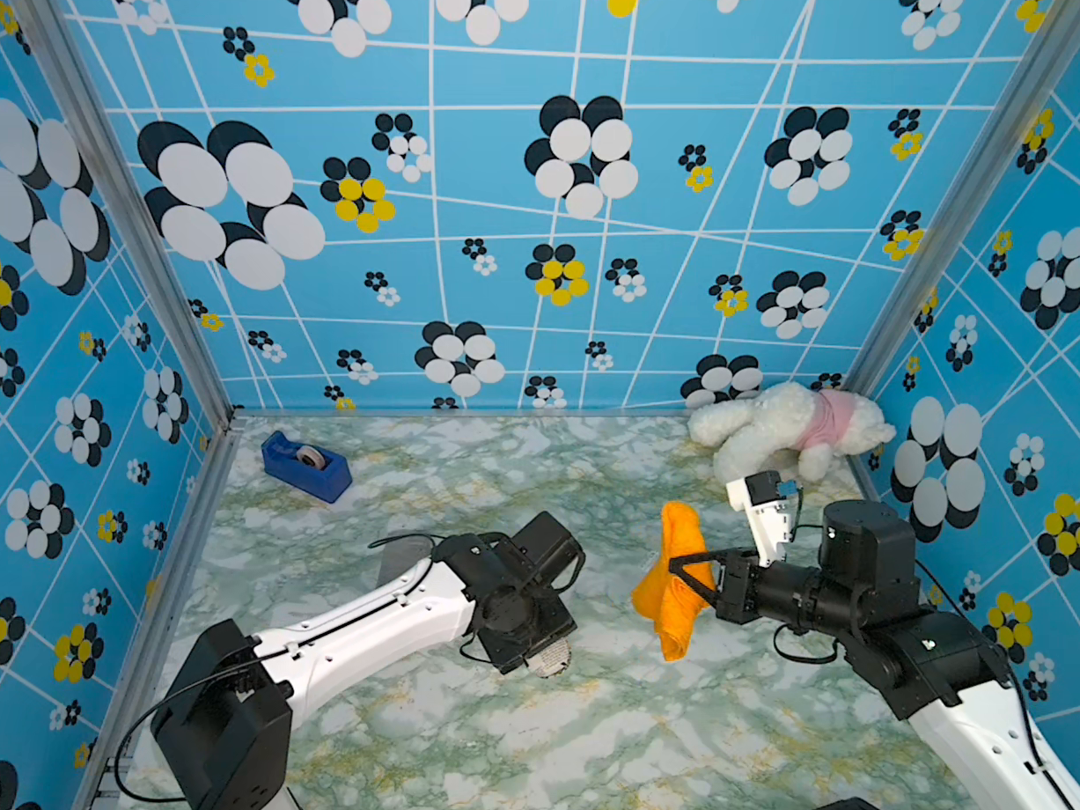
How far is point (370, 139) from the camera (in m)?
0.889
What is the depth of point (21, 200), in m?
0.760
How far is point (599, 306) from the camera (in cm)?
110.0
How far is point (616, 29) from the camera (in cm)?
79.1
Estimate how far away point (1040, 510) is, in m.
0.823
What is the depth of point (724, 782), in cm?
82.1
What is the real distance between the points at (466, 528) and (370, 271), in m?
0.445
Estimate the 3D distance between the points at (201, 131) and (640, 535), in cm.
86.7
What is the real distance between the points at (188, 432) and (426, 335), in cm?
46.4
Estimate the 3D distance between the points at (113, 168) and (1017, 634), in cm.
136.7
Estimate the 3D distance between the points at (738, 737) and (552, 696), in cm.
24.8
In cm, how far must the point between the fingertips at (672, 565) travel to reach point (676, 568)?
1.2
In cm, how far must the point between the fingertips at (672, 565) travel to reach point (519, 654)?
19.4
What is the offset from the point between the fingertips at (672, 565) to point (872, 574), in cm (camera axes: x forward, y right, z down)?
-17.8, 11.5, -1.9
